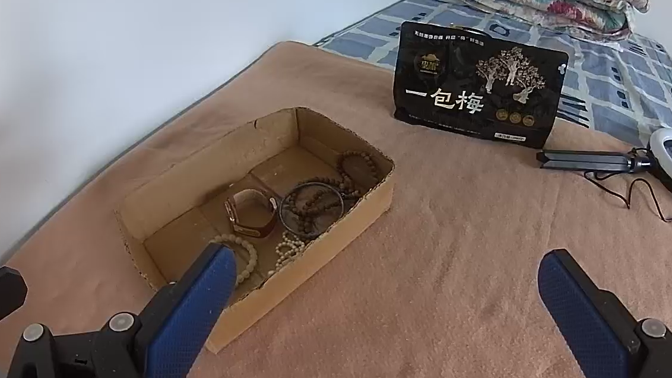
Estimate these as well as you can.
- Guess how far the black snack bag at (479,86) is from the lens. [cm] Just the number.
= 49.4
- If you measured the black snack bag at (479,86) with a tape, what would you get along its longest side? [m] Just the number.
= 0.237
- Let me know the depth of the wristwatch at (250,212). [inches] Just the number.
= 14.8
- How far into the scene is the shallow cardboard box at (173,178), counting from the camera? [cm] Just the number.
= 34.3
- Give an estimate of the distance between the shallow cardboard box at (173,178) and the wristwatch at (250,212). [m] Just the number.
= 0.094
